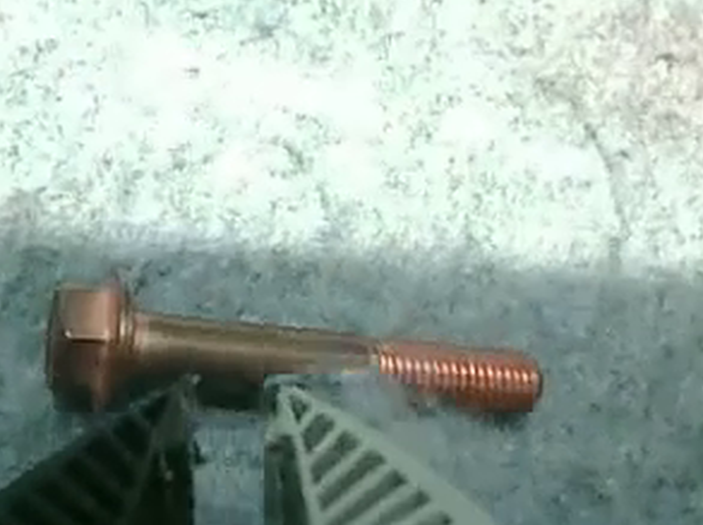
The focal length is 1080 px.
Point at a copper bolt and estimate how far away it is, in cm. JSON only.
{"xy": [99, 341], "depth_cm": 14.2}
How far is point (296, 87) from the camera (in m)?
0.166
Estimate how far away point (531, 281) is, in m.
0.174
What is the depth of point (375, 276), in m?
0.168
